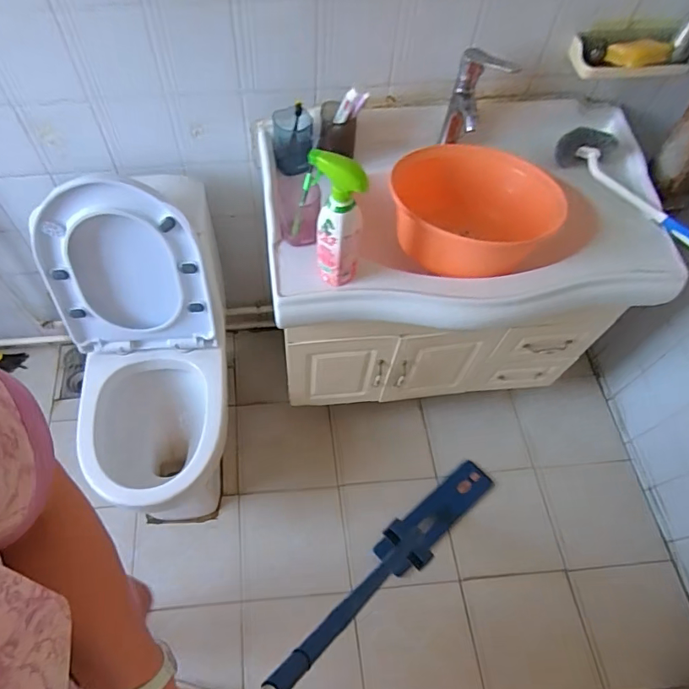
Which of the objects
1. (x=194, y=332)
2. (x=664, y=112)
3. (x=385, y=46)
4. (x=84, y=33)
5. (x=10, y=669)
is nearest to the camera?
(x=10, y=669)

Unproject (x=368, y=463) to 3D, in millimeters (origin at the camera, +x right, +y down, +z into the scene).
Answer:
(67, 376, 1407)

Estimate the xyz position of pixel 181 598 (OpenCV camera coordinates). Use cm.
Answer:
(-43.8, 68.9, 114.6)

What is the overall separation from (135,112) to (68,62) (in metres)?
0.131

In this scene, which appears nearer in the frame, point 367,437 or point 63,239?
point 63,239

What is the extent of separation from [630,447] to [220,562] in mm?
1256

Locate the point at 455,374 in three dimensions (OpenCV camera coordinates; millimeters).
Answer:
(285, 97, 1271)

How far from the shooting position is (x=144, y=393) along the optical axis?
1167 mm

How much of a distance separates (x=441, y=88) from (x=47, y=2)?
0.723 meters

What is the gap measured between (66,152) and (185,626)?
3.890 ft

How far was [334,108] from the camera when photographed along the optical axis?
1027mm

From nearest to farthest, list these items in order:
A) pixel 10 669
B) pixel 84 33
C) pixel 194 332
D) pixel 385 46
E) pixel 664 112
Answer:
pixel 10 669 < pixel 84 33 < pixel 385 46 < pixel 194 332 < pixel 664 112

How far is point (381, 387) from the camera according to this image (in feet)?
4.076

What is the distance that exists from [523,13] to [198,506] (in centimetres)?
137.2

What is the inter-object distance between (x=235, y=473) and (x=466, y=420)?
71.9 centimetres

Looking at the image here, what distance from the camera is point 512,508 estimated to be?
1317 mm

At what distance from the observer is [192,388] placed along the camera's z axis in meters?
1.178

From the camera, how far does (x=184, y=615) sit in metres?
1.176

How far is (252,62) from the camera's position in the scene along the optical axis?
3.236 ft

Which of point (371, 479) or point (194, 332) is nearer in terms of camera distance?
point (194, 332)

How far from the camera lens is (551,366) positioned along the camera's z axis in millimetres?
1312

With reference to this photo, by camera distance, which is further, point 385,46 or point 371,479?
point 371,479

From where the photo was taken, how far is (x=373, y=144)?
115.1 centimetres
